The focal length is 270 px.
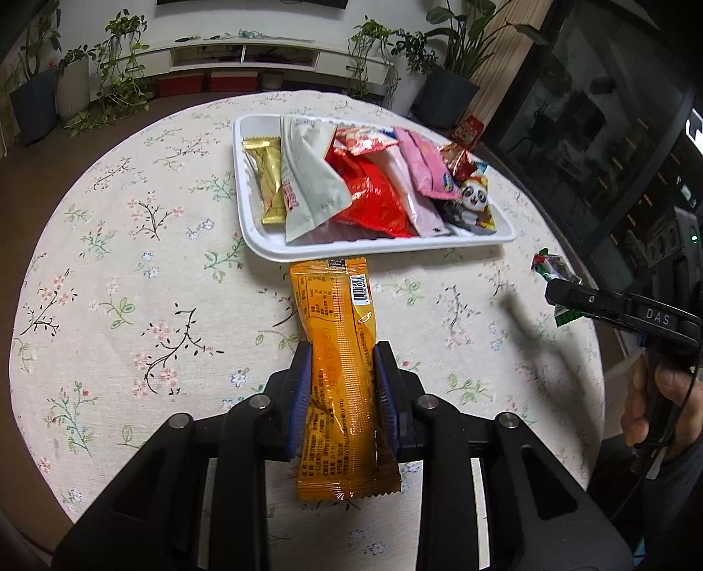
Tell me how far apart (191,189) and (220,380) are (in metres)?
0.16

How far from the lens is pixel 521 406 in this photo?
0.16 metres

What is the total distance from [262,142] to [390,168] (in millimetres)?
107

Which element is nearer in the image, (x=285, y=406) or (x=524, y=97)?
(x=285, y=406)

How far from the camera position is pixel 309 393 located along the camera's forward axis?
0.10 metres

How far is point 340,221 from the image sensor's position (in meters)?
0.18

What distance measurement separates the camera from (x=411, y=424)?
71 mm

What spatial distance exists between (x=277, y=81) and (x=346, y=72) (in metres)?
0.47

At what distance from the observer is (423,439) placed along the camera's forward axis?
6.6cm

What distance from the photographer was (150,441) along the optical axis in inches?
2.09

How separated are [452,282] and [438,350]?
0.07 meters

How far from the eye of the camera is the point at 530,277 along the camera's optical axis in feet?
0.84

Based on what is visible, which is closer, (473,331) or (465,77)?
(473,331)

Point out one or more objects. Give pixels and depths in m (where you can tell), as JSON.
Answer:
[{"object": "white tray", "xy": [378, 247], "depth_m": 0.165}, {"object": "dark glass cabinet", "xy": [592, 109]}, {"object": "floral cloth", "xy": [131, 262], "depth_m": 0.142}, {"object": "seed bag", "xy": [552, 267], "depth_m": 0.162}, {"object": "low white shelf", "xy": [245, 52]}, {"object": "long orange snack packet", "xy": [338, 352], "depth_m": 0.117}]

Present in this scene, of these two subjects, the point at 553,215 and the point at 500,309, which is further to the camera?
the point at 553,215

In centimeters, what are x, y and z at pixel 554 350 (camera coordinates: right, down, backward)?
(21.4, 6.9, -20.6)

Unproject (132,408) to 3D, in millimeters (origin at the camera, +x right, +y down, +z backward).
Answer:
(-110, 66, -99)

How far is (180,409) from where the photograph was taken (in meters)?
0.11
